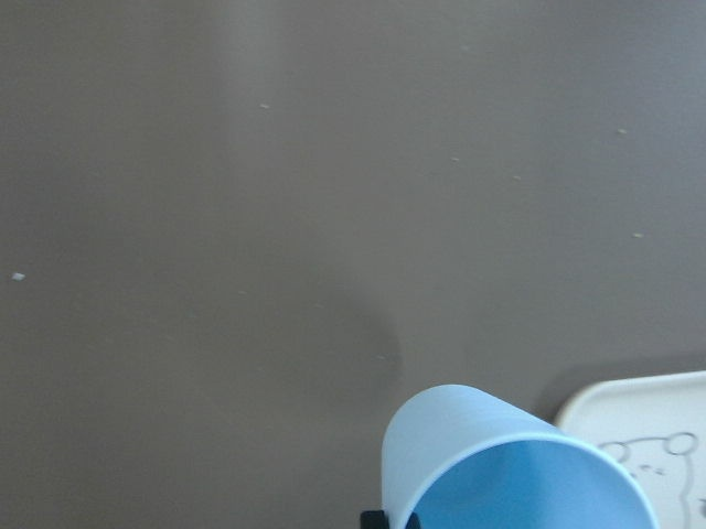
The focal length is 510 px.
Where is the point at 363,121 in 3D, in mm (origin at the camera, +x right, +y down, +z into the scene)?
(5, -80, 280)

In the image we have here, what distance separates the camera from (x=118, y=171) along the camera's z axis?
0.869ft

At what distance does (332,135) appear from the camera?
278mm

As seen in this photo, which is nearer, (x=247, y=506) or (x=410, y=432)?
(x=410, y=432)

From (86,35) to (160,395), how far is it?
19.1 cm

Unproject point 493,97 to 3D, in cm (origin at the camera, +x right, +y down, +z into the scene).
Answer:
(7.9, -9.6, 28.9)

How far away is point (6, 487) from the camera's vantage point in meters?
0.248

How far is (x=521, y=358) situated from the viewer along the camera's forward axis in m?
0.280

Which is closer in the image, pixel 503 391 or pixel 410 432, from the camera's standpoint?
pixel 410 432

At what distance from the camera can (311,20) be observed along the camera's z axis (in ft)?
0.923

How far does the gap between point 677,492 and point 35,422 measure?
341 mm

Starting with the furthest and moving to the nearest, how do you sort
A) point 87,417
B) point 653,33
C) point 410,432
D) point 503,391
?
point 653,33
point 503,391
point 87,417
point 410,432

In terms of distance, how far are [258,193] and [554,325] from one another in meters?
0.176

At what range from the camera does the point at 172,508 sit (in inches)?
10.05

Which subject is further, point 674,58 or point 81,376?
point 674,58

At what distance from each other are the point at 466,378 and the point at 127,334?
6.99 inches

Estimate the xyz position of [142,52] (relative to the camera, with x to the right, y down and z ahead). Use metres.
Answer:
(-0.111, -0.114, 0.271)

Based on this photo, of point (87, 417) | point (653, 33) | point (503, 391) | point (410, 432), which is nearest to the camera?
point (410, 432)

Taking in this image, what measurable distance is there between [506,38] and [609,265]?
0.142 metres

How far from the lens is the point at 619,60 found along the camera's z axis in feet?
0.980

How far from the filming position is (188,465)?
0.258 m

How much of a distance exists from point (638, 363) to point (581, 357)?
0.109 feet

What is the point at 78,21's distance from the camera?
10.57 inches
